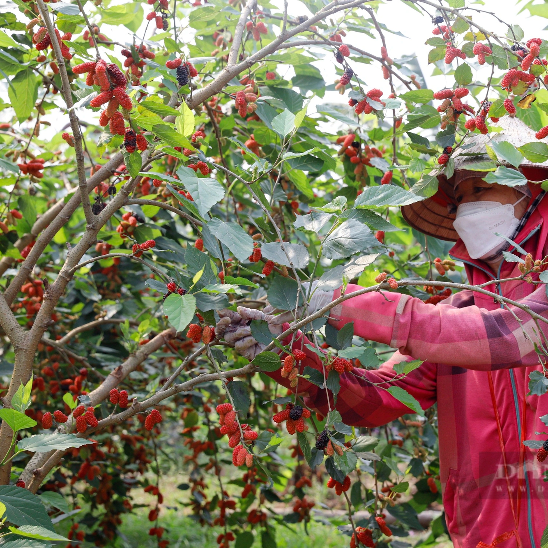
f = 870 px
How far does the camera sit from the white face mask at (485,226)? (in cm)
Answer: 164 cm.
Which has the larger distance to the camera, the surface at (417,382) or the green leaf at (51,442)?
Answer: The surface at (417,382).
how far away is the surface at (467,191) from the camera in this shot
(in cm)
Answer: 170 cm.
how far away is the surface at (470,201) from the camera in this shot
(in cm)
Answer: 168 cm.
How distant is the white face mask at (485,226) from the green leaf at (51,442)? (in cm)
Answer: 84 cm.
